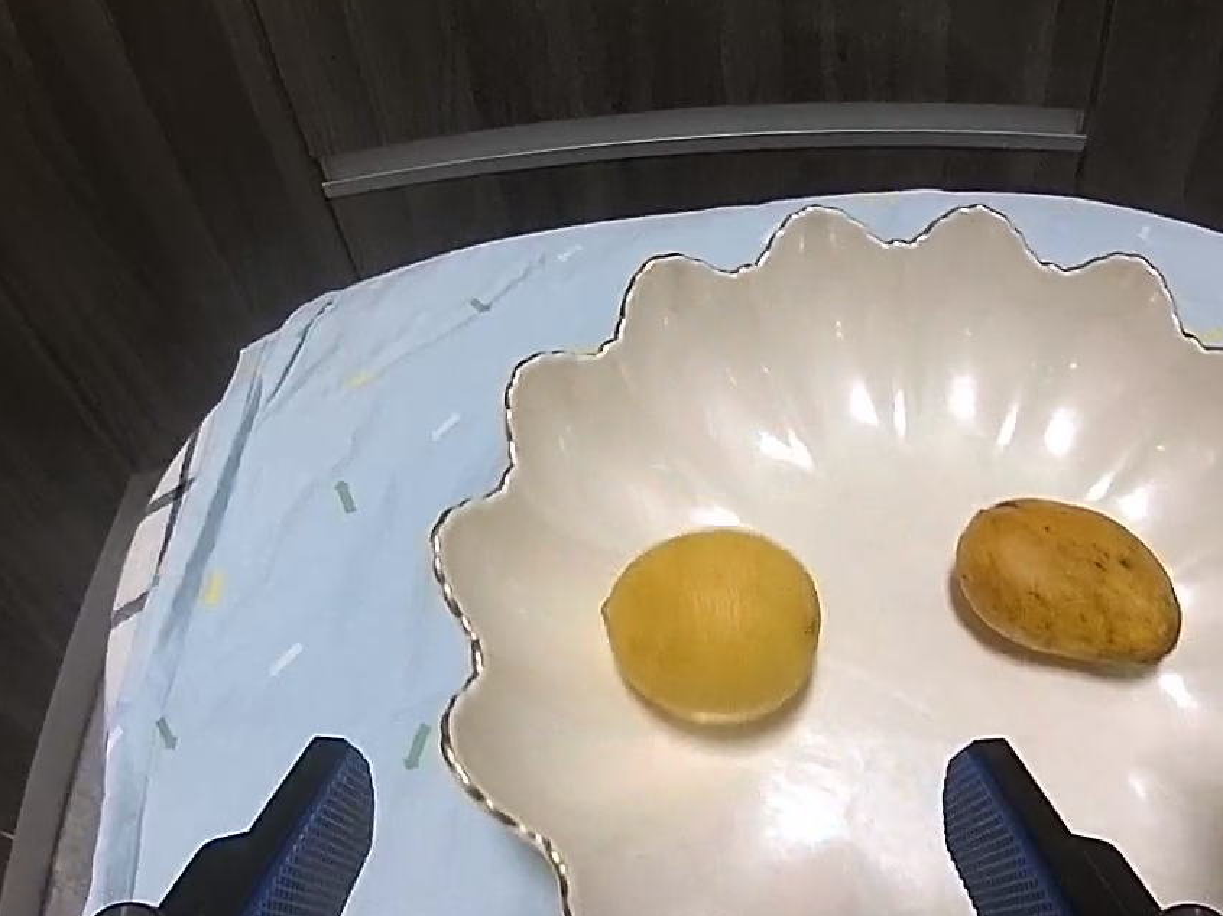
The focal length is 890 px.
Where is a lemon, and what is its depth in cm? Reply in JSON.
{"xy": [711, 626], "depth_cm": 22.6}
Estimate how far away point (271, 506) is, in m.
0.333
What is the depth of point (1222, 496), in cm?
26.1
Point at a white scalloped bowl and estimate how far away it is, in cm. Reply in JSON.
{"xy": [840, 398], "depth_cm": 31.3}
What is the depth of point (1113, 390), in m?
0.288
